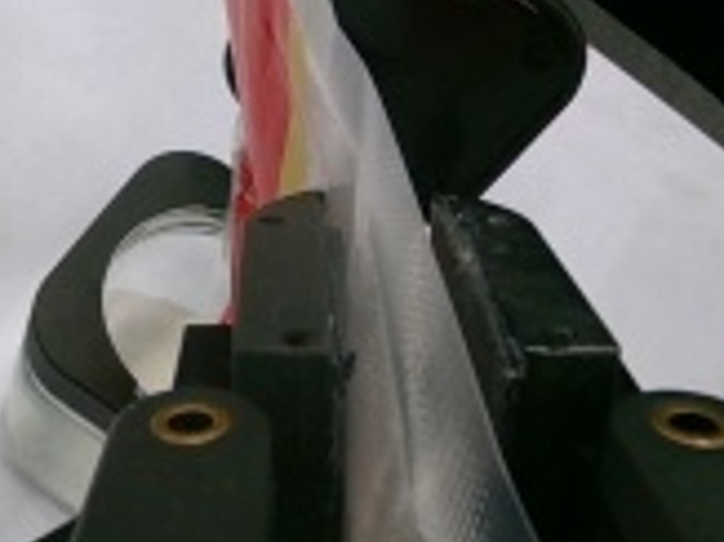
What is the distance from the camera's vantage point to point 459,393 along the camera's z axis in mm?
86

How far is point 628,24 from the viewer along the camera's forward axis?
126.4 cm

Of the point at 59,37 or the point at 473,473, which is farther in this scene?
the point at 59,37

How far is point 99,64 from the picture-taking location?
1.134ft

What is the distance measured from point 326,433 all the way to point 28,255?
9.58 inches

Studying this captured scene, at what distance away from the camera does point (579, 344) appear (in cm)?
8.2

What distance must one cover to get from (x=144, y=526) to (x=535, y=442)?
3.4 cm

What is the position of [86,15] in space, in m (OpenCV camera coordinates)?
(-0.104, -0.096, 0.353)

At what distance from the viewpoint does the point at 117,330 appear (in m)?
0.218

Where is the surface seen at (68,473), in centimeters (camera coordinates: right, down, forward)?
(-7.8, 5.4, 25.2)

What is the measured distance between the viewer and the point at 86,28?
0.351 metres

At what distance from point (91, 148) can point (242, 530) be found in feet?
0.934

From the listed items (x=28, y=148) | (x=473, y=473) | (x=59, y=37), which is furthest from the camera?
(x=59, y=37)

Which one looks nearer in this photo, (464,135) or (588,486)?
(588,486)

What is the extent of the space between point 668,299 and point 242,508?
37.1 centimetres

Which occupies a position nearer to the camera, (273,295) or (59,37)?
(273,295)

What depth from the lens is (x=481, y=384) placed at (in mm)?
86

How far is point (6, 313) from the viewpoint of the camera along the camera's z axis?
290 mm

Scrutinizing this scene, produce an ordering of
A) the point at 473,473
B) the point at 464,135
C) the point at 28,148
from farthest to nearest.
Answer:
the point at 28,148
the point at 464,135
the point at 473,473

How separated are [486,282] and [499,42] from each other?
12.9cm

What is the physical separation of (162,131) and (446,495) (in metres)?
0.284

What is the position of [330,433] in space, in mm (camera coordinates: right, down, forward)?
(-3, 14, 83)

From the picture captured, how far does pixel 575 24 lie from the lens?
20.5 cm
